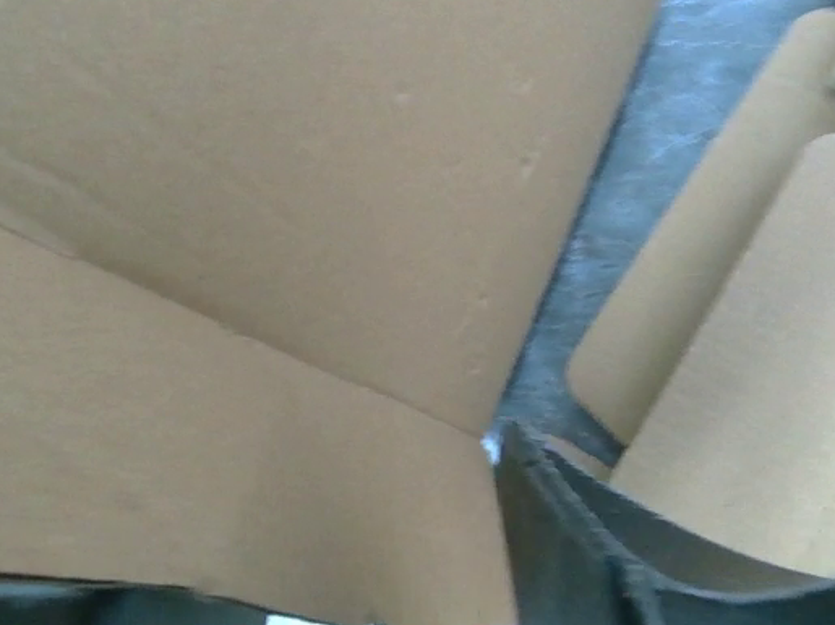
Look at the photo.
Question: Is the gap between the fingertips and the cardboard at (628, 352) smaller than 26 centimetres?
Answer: Yes.

